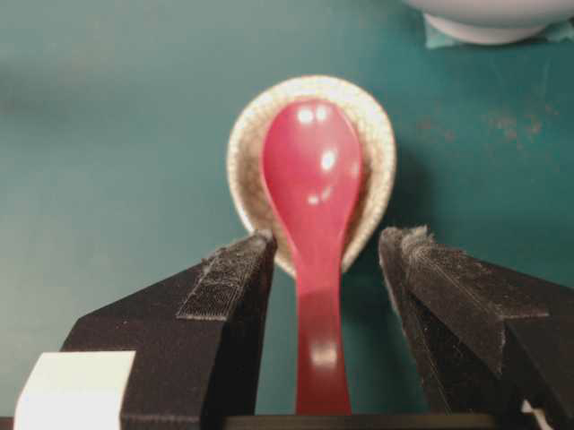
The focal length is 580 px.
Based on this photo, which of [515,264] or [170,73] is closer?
[515,264]

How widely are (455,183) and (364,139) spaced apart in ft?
0.136

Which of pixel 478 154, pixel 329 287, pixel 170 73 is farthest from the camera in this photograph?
pixel 170 73

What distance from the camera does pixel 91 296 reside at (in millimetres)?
226

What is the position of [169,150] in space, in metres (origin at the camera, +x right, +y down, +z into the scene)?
(-0.051, -0.032, 0.261)

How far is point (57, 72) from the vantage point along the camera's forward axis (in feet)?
0.983

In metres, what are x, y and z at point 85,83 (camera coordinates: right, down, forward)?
(-0.099, -0.070, 0.292)

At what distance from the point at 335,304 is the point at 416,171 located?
0.087 metres

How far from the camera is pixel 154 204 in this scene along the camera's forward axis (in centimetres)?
24.6

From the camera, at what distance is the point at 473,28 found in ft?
0.796

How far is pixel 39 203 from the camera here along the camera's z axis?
0.254 metres

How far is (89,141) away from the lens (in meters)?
0.270

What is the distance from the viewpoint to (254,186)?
222 millimetres

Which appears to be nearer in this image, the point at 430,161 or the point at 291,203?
the point at 291,203

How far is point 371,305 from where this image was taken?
8.22 inches

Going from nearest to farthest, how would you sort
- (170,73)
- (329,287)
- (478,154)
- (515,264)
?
(329,287) → (515,264) → (478,154) → (170,73)

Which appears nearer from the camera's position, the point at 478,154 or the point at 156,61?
the point at 478,154

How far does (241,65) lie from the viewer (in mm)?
284

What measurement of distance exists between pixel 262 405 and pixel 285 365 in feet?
0.051

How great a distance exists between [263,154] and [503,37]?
11.6 cm

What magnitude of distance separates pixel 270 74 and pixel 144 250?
10.5cm

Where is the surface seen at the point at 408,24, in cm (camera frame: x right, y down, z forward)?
(6.1, -9.6, 28.2)
